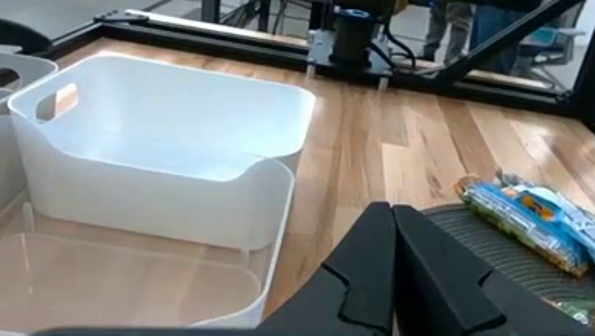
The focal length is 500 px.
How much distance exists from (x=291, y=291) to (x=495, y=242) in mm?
182

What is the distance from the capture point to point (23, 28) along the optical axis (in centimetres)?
59.0

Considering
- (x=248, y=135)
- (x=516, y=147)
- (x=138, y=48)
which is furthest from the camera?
(x=138, y=48)

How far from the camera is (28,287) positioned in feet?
1.041

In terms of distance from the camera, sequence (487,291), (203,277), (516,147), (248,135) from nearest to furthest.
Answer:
(487,291)
(203,277)
(248,135)
(516,147)

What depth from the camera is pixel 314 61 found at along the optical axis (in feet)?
2.281

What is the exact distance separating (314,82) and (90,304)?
0.448 m

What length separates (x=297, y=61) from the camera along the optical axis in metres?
0.705

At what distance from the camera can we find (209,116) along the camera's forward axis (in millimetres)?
460

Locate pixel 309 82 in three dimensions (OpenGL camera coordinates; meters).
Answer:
(0.018, 0.116, -0.680)

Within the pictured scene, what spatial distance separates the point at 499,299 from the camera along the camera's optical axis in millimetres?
63

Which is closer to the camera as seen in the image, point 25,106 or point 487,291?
point 487,291

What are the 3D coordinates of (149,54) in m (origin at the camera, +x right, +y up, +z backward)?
(-0.193, 0.149, -0.677)

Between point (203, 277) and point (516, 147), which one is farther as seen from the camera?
point (516, 147)

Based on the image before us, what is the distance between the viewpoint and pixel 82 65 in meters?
0.427

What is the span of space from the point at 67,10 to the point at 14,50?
259.0cm

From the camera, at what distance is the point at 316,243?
1.258ft

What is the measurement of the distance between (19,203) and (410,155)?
35.3 centimetres

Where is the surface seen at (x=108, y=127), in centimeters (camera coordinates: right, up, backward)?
(-16.5, 3.6, -46.3)

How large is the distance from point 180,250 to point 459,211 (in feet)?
0.785

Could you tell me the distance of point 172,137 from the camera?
1.542 ft

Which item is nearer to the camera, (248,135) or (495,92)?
(248,135)

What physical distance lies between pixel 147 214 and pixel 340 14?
1.414 feet
